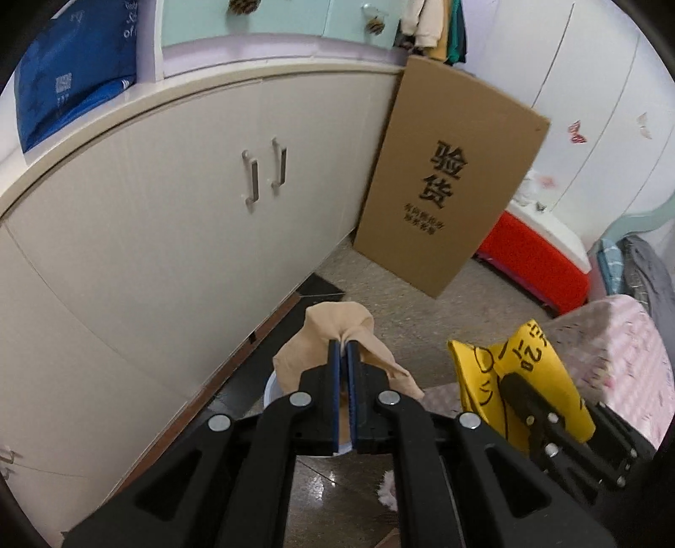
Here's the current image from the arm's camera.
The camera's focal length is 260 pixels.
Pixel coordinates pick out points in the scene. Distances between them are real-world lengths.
(1) How far off is the spot at 301,431 from the spot at 479,158?
Solution: 78 cm
(2) How far is the spot at 484,229 from me, looking through this camera?
Solution: 75 cm
(3) checking depth order, the spot at 479,158 or the spot at 181,185 nearer the camera?
Solution: the spot at 181,185
(4) the depth at the spot at 140,152?
Solution: 20 cm
